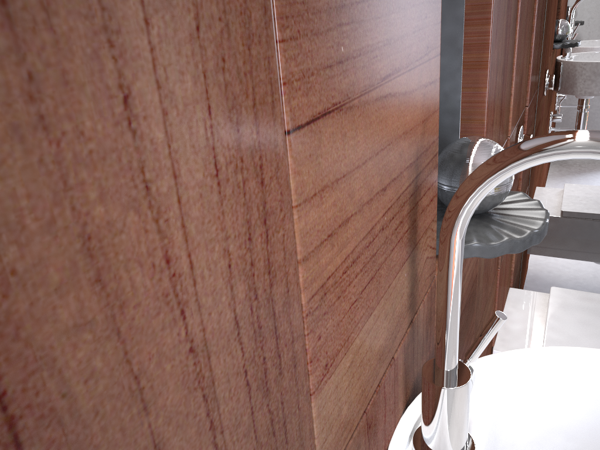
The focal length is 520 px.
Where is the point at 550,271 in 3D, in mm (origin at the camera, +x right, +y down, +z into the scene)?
(867, 161, 1799)

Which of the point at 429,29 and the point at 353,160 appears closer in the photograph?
the point at 353,160

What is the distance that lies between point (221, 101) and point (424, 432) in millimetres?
384

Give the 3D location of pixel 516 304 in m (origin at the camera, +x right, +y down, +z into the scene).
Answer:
(0.62, 0.23, 1.48)

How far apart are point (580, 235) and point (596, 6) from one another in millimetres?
701

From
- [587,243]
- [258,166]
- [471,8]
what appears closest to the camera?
[258,166]

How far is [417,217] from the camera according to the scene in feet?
1.62

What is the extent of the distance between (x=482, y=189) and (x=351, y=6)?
0.51 ft

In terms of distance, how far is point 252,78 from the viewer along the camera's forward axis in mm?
218

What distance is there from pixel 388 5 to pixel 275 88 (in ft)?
0.54

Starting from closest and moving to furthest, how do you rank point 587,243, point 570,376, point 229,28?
point 229,28, point 570,376, point 587,243

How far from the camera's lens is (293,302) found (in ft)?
0.91

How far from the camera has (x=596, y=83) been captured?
4.99ft

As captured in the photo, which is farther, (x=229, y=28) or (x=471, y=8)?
(x=471, y=8)

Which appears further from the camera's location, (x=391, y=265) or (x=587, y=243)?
(x=587, y=243)

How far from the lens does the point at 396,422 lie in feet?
1.67

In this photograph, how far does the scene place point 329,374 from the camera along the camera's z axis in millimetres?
335

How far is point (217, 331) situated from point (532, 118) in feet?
5.11

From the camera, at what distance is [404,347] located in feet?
1.64

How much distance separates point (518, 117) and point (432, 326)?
0.80 metres

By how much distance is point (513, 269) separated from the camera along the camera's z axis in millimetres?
1549

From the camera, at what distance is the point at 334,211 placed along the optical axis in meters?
0.31

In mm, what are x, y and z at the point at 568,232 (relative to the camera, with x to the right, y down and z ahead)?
(890, 26, 1721)
